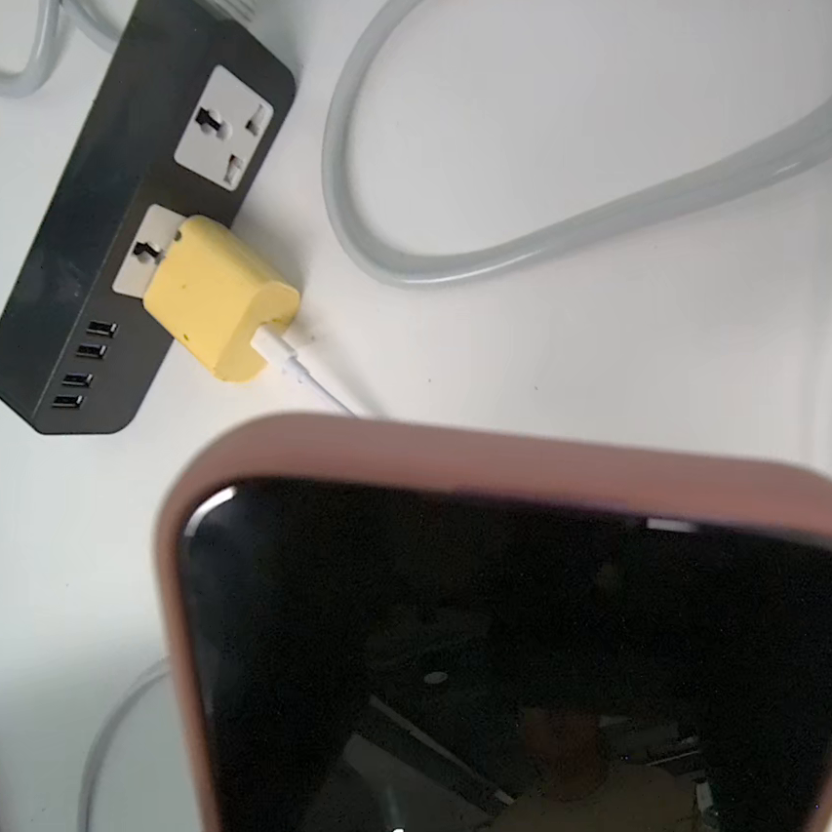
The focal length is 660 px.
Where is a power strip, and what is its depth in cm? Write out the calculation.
Position in the image: (193, 99)
Edge pixels: (43, 432), (229, 18)
Size in pixels = sqrt((229 - 43)**2 + (432 - 18)**2) = 454 px
Real size ~ 15.7 cm
Distance from the camera = focal length * real size / size in pixels = 660 * 15.7 / 454 = 22.8 cm
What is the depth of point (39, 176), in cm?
29.8
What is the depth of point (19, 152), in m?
0.30
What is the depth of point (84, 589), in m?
0.31
